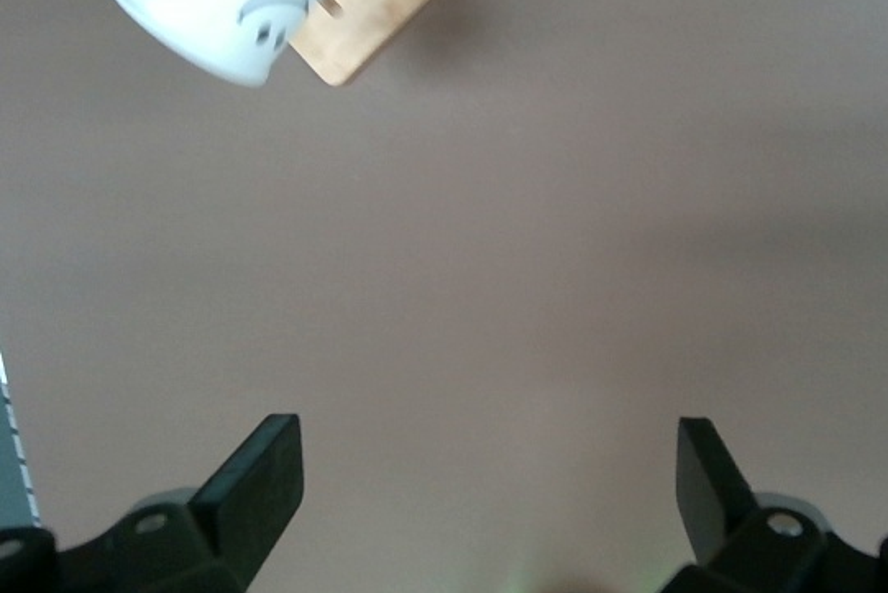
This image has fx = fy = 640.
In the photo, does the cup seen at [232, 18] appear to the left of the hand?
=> Yes.
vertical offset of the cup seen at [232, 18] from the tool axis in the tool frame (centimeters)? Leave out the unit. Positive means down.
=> -14.6
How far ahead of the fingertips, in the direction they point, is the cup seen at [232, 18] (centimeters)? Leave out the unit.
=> 17.6
